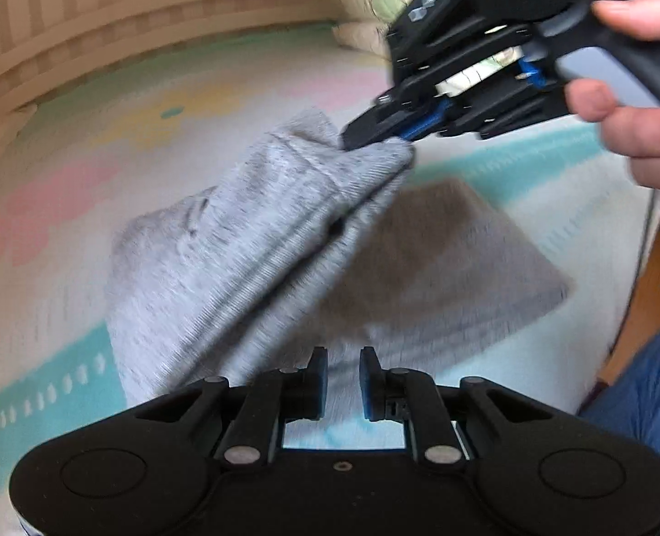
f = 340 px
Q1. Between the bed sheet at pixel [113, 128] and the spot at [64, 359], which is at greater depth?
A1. For the bed sheet at pixel [113, 128] versus the spot at [64, 359], the deeper object is the bed sheet at pixel [113, 128].

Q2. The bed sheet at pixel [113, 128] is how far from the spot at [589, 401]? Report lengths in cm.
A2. The spot at [589, 401] and the bed sheet at pixel [113, 128] are 82.3 cm apart.

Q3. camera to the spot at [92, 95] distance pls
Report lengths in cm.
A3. Along the camera's viewing axis, the spot at [92, 95] is 71.1 cm out.

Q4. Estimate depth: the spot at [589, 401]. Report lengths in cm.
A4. Measured from the camera, the spot at [589, 401] is 19.7 cm away.

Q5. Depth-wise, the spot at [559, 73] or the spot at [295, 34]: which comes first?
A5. Between the spot at [295, 34] and the spot at [559, 73], the nearer to the camera turns out to be the spot at [559, 73].

